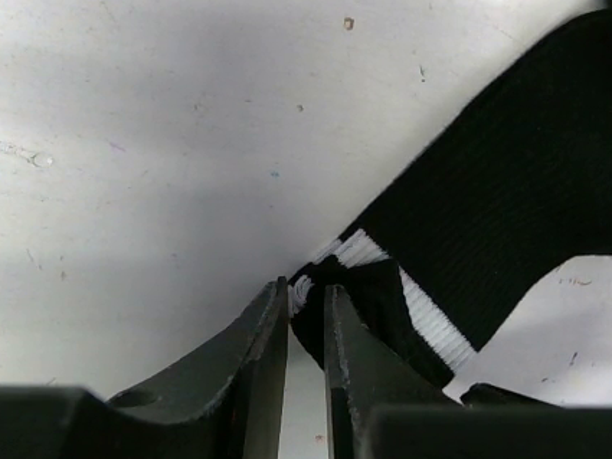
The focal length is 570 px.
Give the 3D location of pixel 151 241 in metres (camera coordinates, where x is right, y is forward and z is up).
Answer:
(-0.036, 0.134, -0.003)

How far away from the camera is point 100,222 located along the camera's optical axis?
127 millimetres

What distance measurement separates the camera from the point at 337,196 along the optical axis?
0.151 m

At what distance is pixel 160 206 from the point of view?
13.1 centimetres

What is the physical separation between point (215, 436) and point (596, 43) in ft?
0.516

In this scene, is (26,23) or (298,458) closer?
(26,23)

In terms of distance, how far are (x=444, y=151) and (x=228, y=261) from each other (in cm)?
6.7

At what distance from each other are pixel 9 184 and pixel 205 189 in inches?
1.61

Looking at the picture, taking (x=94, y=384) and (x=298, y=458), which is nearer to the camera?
(x=94, y=384)

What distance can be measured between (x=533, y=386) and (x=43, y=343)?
181 mm

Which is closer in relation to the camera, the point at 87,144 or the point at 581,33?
the point at 87,144

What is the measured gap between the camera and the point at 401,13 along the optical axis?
0.452 feet

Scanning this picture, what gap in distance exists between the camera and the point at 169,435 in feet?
0.151

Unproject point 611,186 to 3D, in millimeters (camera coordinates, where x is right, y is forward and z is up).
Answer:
(99, 178, 14)

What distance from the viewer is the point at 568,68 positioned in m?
0.161

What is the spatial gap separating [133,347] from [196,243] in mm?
31

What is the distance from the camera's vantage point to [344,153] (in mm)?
146

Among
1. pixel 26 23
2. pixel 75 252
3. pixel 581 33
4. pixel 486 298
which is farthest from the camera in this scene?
pixel 486 298

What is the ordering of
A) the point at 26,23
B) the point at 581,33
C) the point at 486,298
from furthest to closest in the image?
the point at 486,298, the point at 581,33, the point at 26,23

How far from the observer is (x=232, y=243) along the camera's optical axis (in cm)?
14.3

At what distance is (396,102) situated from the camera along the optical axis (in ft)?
0.482

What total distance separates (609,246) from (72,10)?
0.591ft

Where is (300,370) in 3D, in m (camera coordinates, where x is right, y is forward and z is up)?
(-0.002, 0.169, -0.042)
